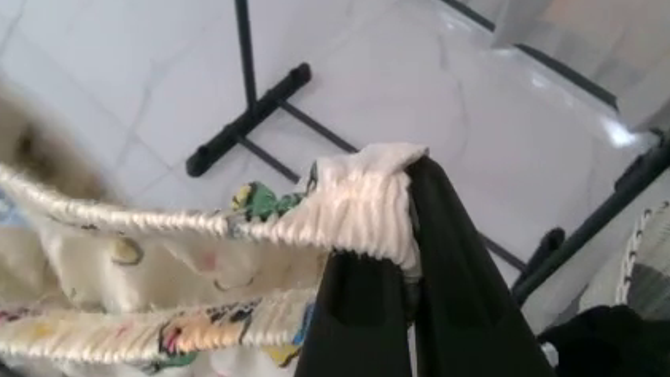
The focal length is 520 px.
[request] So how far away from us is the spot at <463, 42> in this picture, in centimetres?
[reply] About 143.9 centimetres from the camera.
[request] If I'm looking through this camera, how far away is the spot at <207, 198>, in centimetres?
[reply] It's 113.9 centimetres away.
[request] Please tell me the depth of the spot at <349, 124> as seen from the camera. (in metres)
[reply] It's about 1.271 metres away.
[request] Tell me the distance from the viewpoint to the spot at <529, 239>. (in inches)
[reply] Roughly 45.1 inches from the viewpoint.
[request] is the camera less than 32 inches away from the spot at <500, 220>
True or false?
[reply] false
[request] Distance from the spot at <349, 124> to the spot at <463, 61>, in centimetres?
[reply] About 39.6 centimetres apart.
